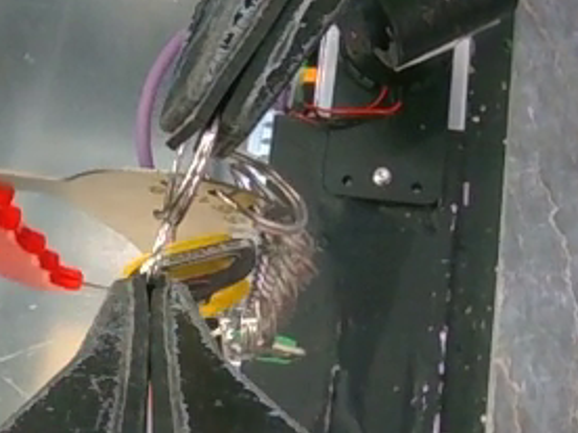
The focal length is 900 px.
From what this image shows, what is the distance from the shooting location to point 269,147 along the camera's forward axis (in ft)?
1.853

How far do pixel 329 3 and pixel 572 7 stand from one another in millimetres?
497

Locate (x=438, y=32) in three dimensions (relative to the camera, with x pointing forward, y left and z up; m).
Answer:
(0.456, -0.072, 0.091)

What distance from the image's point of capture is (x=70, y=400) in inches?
3.63

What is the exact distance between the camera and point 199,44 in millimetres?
133

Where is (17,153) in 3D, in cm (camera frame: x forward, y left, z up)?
(57.1, 17.8, 4.1)

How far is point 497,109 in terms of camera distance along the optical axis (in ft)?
1.866

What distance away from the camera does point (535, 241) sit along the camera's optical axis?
54.4 centimetres

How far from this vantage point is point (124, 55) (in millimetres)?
587

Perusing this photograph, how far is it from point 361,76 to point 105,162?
0.168 meters

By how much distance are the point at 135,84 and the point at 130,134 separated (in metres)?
0.035

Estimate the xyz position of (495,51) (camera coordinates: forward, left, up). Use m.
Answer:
(0.579, -0.125, 0.103)

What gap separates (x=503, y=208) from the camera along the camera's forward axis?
552mm

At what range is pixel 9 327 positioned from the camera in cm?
54.0

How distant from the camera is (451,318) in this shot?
53.7 cm

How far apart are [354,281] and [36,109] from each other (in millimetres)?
234
